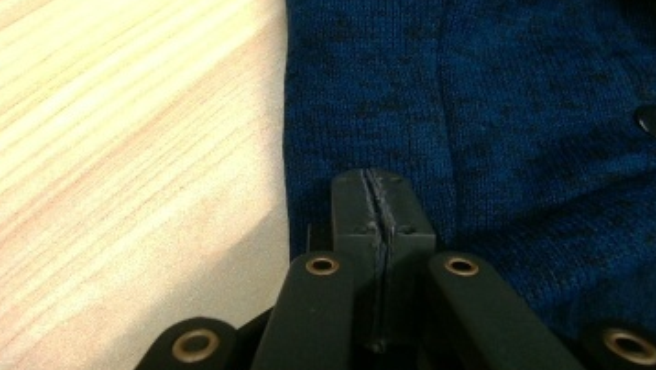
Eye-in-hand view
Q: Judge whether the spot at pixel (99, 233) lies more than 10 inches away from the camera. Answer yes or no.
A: No
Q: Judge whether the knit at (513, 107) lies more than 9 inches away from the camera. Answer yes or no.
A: No
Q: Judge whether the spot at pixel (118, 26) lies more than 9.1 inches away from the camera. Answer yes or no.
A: No
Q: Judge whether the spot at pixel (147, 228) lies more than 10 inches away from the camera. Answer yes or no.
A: No
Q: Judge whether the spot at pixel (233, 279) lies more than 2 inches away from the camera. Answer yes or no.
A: Yes
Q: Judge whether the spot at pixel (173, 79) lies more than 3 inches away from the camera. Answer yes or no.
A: Yes
